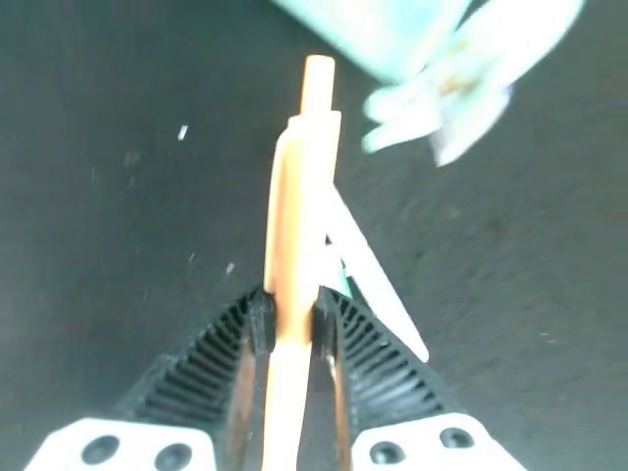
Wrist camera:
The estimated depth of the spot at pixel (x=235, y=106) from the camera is 9.2 in.
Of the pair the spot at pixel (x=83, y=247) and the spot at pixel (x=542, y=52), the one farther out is the spot at pixel (x=542, y=52).
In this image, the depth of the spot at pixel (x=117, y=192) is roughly 8.7 in.
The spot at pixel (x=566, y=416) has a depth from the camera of 11.0 in.
